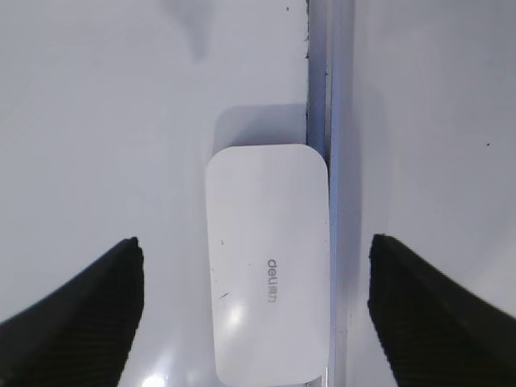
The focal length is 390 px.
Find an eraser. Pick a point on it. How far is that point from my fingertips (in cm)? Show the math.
Where the fingertips would meet: at (256, 261), depth ≈ 12.1 cm
Eraser: at (267, 285), depth ≈ 19.7 cm
Forward = object depth - fingertip depth = 19.7 - 12.1 = 7.6 cm
Right of the fingertips ≈ 0.5 cm
Down from the fingertips ≈ 2.8 cm
Total distance = sqrt(forward^2 + right^2 + down^2) = sqrt(7.6^2 + 0.5^2 + 2.8^2) = 8.1 cm
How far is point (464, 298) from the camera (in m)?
0.084
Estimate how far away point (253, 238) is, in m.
0.193
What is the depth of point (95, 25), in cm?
19.5
